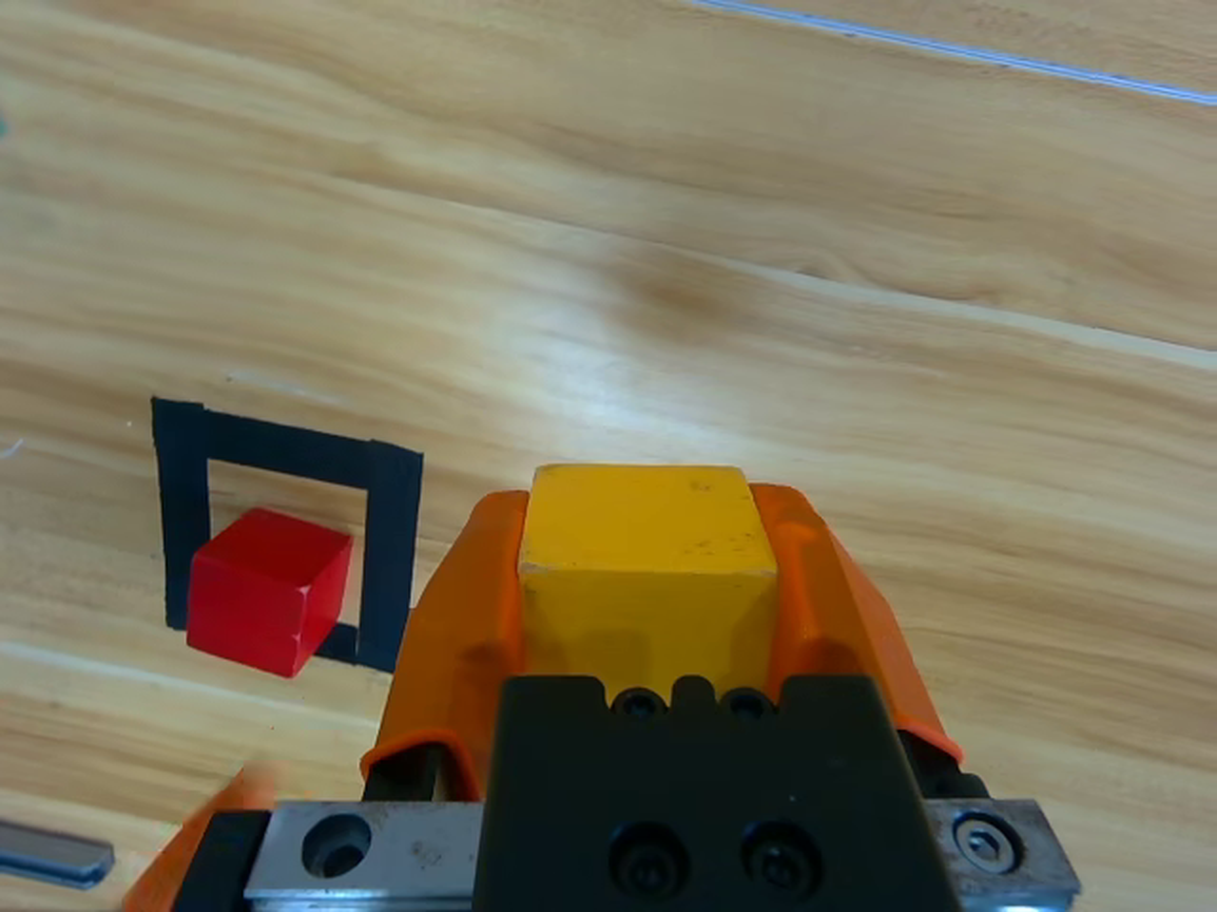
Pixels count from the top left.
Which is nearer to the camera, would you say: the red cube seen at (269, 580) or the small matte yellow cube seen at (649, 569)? The small matte yellow cube
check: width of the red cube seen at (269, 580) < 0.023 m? No
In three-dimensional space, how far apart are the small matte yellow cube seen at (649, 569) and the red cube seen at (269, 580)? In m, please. 0.183 m
